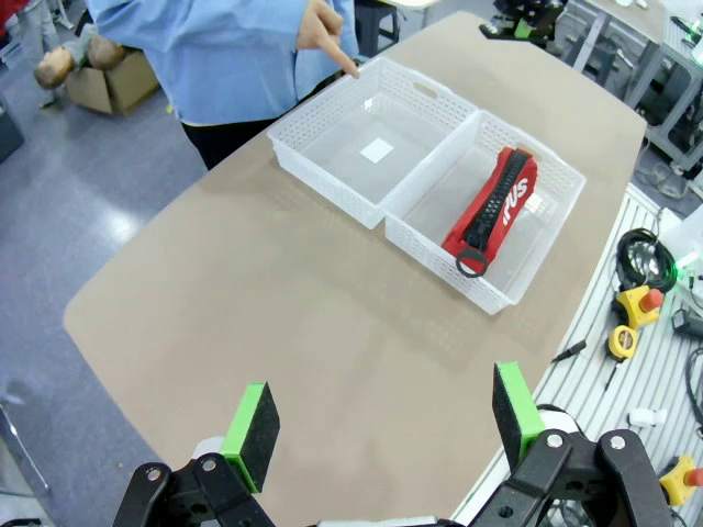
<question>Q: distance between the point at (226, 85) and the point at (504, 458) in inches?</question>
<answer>31.9</answer>
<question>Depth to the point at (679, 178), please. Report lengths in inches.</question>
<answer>77.1</answer>
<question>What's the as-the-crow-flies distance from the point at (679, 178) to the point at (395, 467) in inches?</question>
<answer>107.5</answer>
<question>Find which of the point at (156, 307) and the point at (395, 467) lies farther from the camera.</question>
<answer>point at (156, 307)</answer>
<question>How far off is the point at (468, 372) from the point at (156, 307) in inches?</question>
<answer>17.2</answer>
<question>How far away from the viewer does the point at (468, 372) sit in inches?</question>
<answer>19.6</answer>
